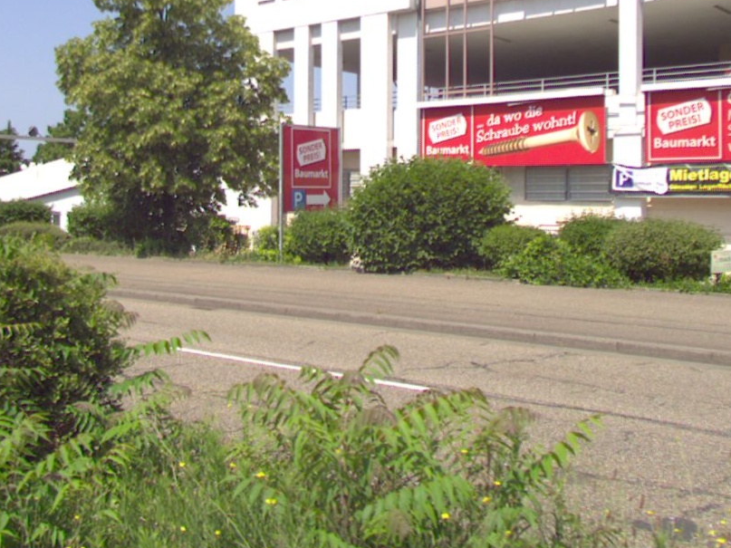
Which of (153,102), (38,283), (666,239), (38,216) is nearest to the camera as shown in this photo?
(666,239)

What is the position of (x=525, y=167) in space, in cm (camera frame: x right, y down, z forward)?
(477, -316, 2764)

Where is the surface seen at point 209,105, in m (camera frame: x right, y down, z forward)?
(-4.03, -4.22, 22.84)

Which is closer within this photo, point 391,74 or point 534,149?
point 534,149

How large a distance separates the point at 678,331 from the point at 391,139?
19315 millimetres

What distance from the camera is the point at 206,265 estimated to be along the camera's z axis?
2041cm

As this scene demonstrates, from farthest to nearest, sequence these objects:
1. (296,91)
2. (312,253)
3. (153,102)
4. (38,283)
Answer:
1. (296,91)
2. (153,102)
3. (312,253)
4. (38,283)

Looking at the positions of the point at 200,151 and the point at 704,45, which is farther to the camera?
the point at 704,45

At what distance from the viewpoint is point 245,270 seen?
19.1m

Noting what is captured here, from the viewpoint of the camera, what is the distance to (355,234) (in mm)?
18935

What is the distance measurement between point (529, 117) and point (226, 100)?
9.13 metres

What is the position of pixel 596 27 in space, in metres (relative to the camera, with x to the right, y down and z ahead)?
(7.33, -7.68, 29.19)

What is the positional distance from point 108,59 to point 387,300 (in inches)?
493

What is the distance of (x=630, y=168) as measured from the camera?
82.2 ft

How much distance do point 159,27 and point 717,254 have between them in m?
15.7

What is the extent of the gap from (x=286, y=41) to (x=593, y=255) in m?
18.6

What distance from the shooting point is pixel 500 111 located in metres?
27.2

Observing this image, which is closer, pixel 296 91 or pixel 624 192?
pixel 624 192

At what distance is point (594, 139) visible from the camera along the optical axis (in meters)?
25.6

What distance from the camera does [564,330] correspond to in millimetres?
11282

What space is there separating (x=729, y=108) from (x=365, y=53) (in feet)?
47.9

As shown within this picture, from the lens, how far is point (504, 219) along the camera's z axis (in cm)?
1925

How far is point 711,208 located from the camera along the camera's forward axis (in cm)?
2460
